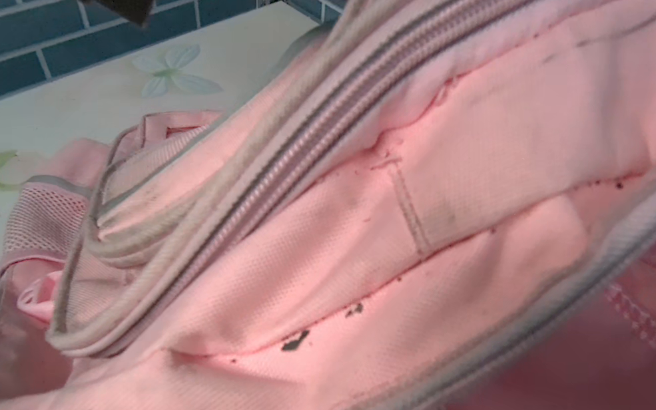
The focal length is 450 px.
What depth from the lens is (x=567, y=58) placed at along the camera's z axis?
0.401 ft

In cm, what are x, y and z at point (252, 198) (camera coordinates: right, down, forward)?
(-2.1, 0.0, 12.5)

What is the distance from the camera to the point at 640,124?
125 mm

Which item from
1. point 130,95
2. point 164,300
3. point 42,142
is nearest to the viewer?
point 164,300

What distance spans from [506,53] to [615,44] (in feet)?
0.092

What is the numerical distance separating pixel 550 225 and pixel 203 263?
93 millimetres

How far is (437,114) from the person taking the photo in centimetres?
12.6

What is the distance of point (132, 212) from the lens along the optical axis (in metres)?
0.170

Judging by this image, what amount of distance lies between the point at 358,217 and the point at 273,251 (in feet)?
0.082

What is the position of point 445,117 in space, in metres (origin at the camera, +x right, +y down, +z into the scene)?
(0.031, -0.020, 0.125)

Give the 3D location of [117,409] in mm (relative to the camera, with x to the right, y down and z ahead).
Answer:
(-54, 49, 107)

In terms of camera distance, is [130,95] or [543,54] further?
[130,95]

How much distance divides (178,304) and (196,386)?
2.7cm

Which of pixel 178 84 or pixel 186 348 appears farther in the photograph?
pixel 178 84

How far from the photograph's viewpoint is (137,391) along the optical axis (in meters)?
0.108

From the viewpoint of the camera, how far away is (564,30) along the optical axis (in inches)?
4.89

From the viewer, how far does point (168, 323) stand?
0.399 feet

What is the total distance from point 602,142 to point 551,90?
0.018 meters

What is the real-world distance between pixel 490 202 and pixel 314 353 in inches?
2.31

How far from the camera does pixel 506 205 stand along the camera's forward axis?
11.8 centimetres

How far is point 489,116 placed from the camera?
122 mm

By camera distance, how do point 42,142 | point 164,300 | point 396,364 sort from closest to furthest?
1. point 396,364
2. point 164,300
3. point 42,142

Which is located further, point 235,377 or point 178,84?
point 178,84
